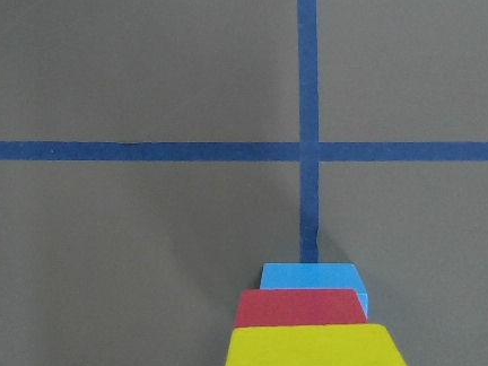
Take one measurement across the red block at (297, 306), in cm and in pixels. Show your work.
Physical size ≈ 4.8 cm
Endpoints: (237, 308), (360, 305)
Apparent size = √((360 − 237)² + (308 − 305)²) = 123 px
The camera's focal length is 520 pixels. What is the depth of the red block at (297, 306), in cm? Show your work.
Depth = focal length × physical size / apparent size = 520 × 4.8 / 123 = 20.3 cm
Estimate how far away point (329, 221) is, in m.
0.278
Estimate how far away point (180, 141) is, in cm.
27.8
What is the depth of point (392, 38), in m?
0.271
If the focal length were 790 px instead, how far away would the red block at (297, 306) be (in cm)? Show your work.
Depth = focal length × physical size / apparent size = 790 × 4.8 / 123 = 30.8 cm
